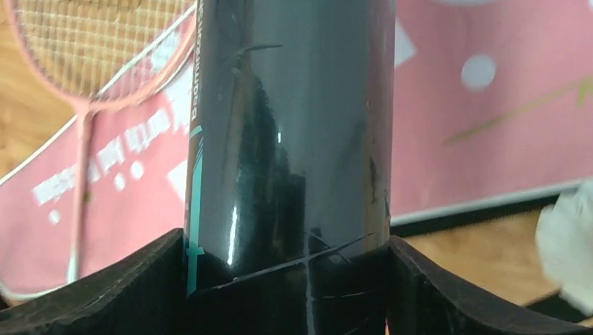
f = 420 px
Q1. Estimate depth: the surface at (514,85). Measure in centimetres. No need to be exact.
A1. approx. 20 centimetres

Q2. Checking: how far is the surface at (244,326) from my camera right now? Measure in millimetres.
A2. approx. 103 millimetres

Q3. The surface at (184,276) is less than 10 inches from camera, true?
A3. yes

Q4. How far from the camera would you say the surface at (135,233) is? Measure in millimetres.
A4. approx. 301 millimetres

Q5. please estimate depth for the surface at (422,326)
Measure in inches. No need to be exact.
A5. approx. 3 inches

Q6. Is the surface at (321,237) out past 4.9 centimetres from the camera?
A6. yes

